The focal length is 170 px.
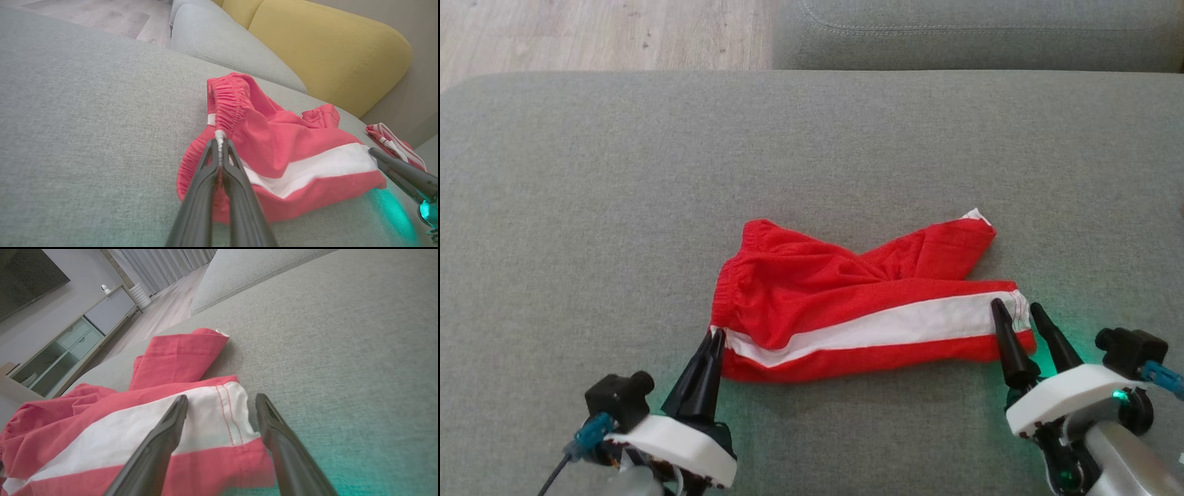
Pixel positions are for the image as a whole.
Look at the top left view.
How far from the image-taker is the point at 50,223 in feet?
0.29

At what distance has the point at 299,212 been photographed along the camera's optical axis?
13.5cm

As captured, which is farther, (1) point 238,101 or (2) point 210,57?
(2) point 210,57

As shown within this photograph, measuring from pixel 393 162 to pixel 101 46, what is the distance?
434 millimetres

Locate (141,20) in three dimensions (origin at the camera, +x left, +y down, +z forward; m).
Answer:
(0.769, -1.093, 1.616)

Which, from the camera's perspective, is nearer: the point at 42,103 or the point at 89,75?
the point at 42,103

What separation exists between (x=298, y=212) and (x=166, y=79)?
21.4 cm

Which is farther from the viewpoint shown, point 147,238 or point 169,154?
point 169,154

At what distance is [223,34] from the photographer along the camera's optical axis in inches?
27.72

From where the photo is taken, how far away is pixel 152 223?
109 millimetres

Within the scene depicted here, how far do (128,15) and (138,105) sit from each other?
6.470 ft

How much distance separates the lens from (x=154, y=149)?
145 mm

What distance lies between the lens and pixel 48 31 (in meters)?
0.22

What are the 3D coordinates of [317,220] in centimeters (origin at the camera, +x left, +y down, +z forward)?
(-9.8, 8.9, 16.3)

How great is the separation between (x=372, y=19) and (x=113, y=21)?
178.2cm

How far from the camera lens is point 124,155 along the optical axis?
5.17 inches

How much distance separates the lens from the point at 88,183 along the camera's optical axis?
0.359 ft

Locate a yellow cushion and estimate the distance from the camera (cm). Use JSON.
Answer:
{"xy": [324, 48], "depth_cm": 75.0}
